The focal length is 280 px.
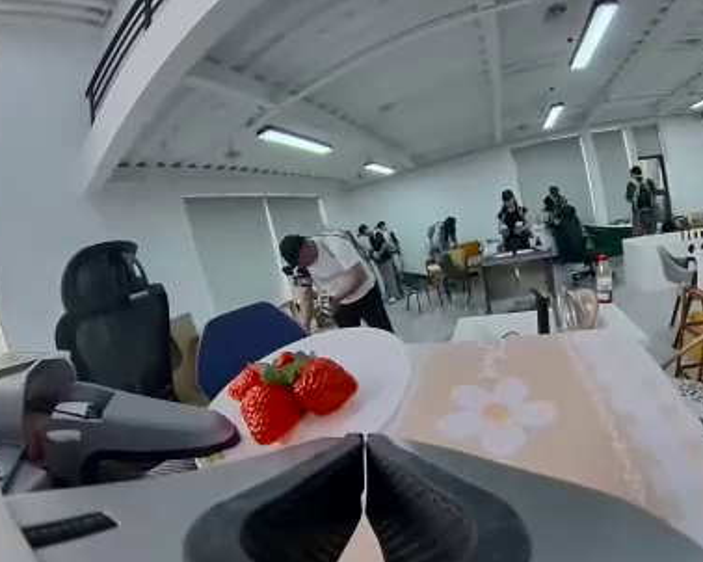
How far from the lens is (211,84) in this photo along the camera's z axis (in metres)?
1.774

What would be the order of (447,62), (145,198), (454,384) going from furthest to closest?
1. (145,198)
2. (447,62)
3. (454,384)

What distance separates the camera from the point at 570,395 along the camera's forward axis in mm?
339

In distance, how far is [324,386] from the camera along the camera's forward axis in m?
0.145

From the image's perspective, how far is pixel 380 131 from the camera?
395.6 centimetres

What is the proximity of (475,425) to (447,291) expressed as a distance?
13.633ft

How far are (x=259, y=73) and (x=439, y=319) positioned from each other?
3411 mm

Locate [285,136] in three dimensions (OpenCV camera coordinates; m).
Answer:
(-0.688, -1.495, 2.718)

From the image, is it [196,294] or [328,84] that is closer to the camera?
[328,84]

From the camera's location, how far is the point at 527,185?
4305 millimetres

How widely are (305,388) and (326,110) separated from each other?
3588mm

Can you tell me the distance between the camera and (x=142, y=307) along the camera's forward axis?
0.731 metres

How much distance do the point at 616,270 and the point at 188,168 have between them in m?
6.071

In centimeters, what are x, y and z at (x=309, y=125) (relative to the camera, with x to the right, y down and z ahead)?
(-52.3, -191.4, 322.0)

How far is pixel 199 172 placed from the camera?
3.554 metres

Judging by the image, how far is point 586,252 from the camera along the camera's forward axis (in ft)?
11.003

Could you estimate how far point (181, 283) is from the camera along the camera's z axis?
3271mm

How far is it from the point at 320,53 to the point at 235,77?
0.722 meters

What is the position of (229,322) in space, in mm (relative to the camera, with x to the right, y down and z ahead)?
(-449, 151, 984)

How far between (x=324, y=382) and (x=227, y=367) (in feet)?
2.989

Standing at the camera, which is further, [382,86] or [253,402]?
[382,86]

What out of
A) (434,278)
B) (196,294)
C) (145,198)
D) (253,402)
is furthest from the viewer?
(434,278)

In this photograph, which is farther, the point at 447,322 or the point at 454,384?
the point at 447,322
